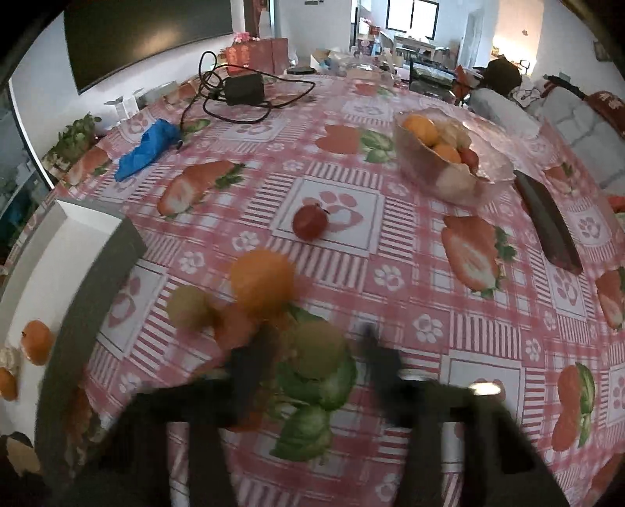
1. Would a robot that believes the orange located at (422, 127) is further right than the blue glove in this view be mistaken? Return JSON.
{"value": "no"}
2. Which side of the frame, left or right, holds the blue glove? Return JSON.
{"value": "left"}
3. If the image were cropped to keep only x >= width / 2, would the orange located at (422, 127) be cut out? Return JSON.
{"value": "no"}
